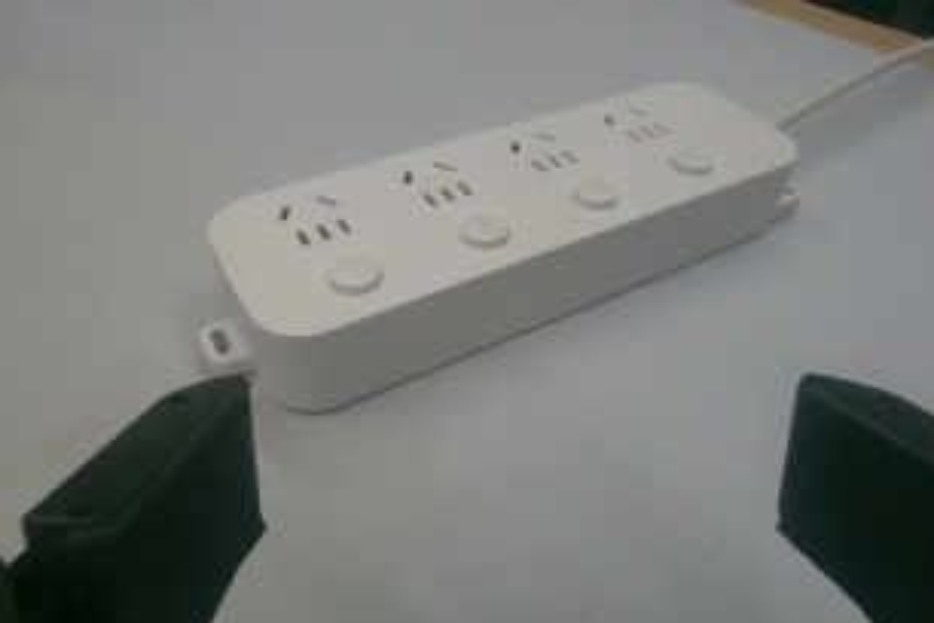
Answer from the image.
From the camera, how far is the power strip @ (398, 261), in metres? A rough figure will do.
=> 0.19 metres
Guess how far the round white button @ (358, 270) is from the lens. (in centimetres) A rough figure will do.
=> 18 centimetres
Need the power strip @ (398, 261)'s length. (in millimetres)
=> 201 millimetres
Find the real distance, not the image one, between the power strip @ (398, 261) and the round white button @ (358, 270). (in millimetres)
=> 12 millimetres
